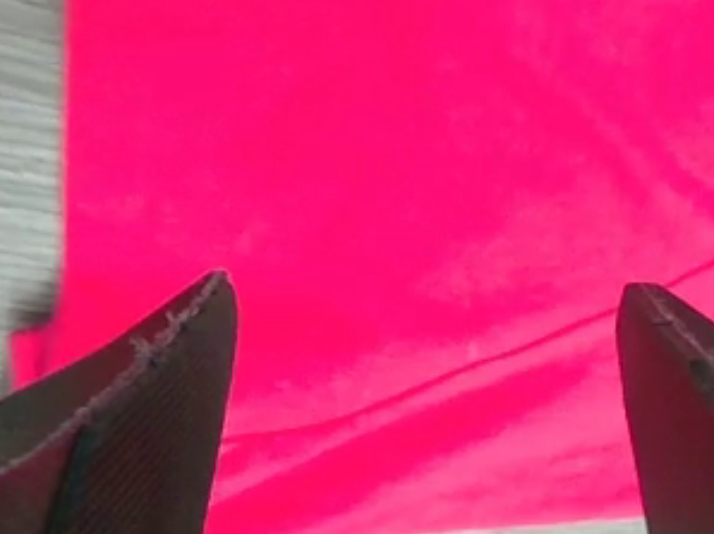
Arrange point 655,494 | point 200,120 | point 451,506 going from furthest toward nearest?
point 451,506 → point 200,120 → point 655,494

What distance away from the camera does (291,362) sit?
25.5 cm

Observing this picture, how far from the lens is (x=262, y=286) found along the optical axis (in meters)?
0.254

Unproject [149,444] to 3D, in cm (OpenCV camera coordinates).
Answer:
(-2.3, 2.0, 11.0)

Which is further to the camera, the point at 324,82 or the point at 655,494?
the point at 324,82

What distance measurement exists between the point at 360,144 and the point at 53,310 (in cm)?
8.8

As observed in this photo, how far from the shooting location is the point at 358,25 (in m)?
0.233

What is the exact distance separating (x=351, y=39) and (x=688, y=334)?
0.141 metres

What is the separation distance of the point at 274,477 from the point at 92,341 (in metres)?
0.062

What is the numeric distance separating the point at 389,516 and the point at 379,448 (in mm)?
28

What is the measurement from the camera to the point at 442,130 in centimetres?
24.9

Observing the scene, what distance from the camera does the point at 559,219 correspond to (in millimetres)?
270

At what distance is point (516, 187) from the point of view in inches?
10.29

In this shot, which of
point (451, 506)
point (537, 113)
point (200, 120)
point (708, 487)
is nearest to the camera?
point (708, 487)

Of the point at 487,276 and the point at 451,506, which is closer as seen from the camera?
the point at 487,276

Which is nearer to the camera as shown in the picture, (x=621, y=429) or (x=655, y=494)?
(x=655, y=494)

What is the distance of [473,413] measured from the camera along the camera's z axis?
0.285 meters

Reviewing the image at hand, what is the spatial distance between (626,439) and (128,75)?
0.666ft

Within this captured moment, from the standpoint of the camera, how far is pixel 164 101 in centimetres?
23.1

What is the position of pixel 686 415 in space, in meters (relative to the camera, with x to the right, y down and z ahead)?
(0.039, 0.018, 0.110)

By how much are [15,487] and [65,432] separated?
0.046 ft

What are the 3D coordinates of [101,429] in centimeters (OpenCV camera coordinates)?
(-2.4, 1.5, 9.5)

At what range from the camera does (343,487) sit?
276mm
